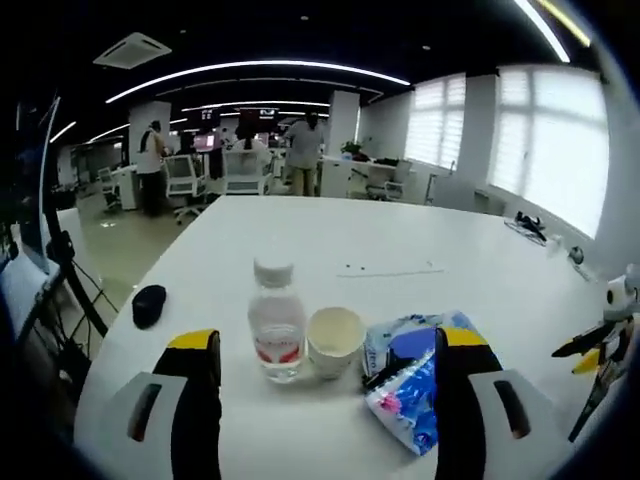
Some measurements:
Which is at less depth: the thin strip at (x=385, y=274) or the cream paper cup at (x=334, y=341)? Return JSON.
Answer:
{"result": "cream paper cup"}
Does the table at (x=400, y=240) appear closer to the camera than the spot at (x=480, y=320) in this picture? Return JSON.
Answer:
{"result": false}
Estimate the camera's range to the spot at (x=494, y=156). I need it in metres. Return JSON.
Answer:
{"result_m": 1.987}
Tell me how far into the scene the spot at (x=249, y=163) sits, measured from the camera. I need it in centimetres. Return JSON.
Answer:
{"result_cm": 203.2}
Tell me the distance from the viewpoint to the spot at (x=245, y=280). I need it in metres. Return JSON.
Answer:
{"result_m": 0.401}
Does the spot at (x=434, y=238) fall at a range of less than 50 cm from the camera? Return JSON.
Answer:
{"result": false}
